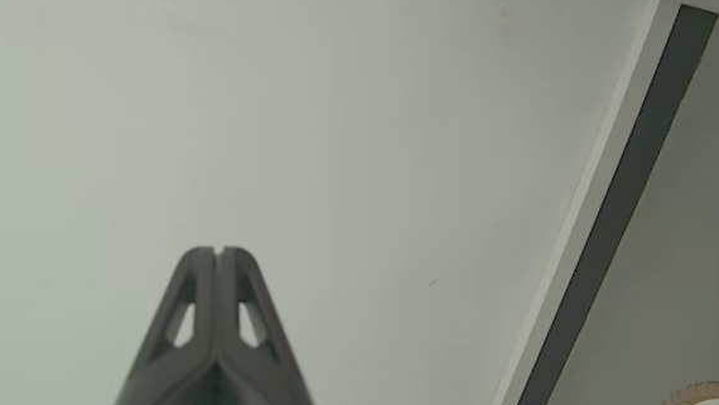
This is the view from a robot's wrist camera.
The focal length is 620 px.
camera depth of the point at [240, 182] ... 59.1 centimetres
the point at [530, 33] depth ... 60.8 centimetres
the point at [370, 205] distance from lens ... 64.1 centimetres
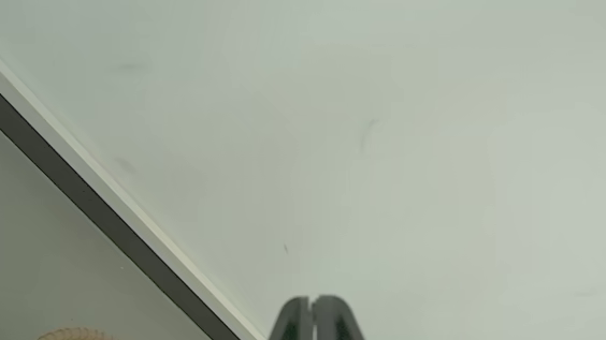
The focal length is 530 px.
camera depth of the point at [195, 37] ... 59.0 centimetres
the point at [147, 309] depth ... 69.8 centimetres
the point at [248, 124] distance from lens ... 62.0 centimetres
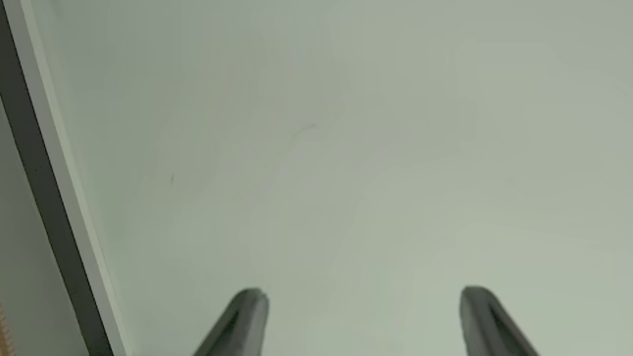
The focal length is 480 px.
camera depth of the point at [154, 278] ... 70.5 centimetres
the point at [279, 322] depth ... 69.7 centimetres
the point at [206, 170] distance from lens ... 62.7 centimetres
